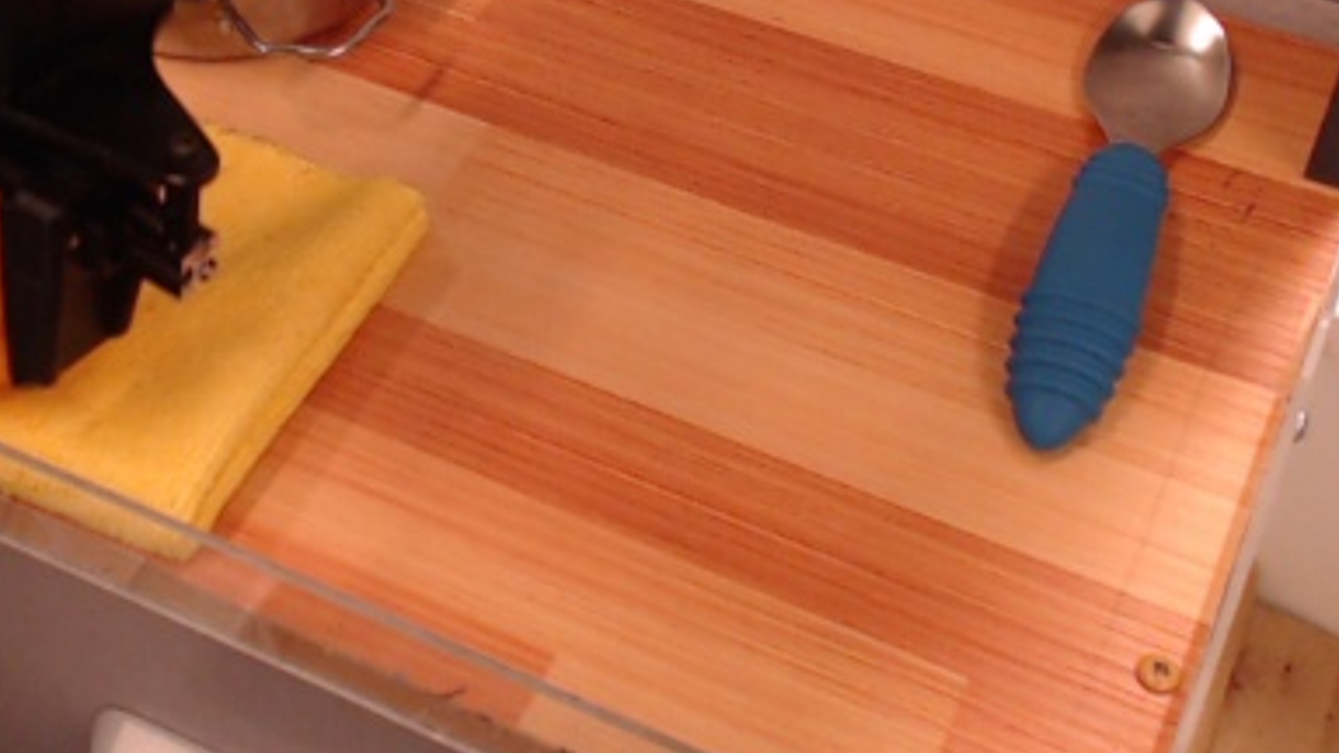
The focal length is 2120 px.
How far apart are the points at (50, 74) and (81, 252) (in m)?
0.032
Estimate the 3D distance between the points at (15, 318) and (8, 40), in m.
0.057
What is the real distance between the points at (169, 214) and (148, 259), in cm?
1.1
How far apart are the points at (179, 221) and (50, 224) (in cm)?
2.2
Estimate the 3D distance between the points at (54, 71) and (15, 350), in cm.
5.6
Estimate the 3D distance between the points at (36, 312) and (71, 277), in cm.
1.2
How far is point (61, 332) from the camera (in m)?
0.382
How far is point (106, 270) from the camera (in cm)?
38.2
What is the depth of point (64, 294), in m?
0.374
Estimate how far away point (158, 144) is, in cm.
36.0
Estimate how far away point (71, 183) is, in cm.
37.0
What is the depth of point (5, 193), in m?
0.385
